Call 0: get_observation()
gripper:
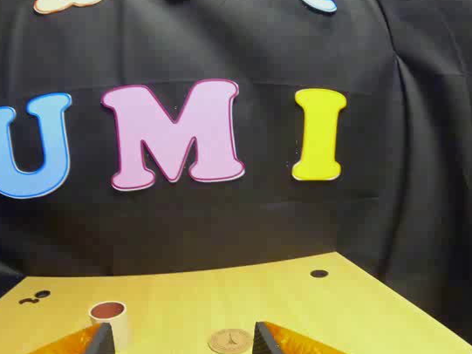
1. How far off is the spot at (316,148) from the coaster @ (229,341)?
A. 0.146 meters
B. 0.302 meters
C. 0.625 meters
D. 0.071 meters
C. 0.625 meters
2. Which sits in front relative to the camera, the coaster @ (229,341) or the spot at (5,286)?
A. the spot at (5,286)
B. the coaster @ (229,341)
B. the coaster @ (229,341)
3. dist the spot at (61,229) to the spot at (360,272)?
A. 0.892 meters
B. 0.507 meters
A. 0.892 meters
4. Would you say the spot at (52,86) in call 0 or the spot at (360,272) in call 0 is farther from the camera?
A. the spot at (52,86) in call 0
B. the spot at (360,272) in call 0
B. the spot at (360,272) in call 0
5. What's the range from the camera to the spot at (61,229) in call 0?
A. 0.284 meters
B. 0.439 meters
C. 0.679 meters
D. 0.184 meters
C. 0.679 meters
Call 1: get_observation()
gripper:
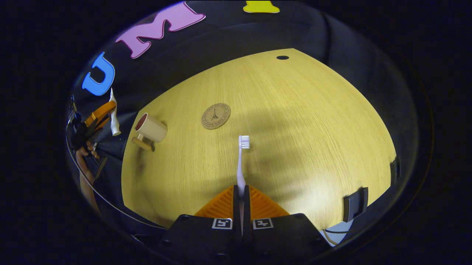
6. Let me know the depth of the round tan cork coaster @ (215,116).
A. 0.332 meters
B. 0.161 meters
A. 0.332 meters
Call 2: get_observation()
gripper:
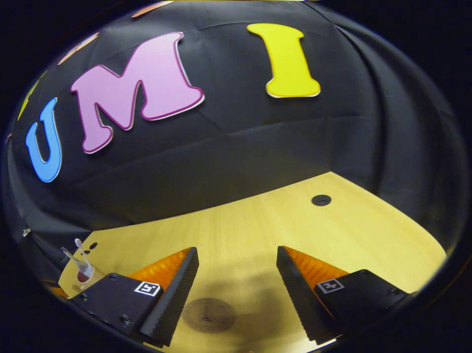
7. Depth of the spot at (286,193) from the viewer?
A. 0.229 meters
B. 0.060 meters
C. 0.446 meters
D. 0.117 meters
C. 0.446 meters
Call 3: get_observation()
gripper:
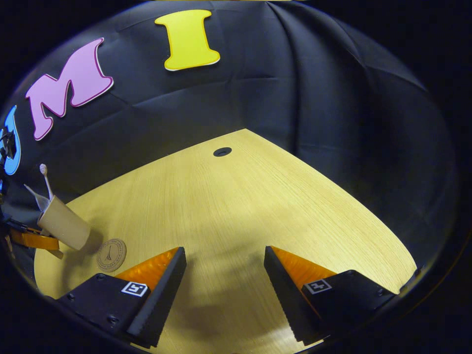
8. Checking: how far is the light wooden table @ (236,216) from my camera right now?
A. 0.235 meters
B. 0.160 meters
A. 0.235 meters
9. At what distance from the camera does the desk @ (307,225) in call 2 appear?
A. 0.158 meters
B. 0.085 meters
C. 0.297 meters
C. 0.297 meters
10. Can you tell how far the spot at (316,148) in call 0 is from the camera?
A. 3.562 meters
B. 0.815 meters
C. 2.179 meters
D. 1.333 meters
B. 0.815 meters
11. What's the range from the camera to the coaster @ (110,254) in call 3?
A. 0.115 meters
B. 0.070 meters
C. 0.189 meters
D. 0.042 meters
C. 0.189 meters
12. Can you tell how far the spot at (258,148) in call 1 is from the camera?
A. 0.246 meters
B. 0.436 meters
A. 0.246 meters
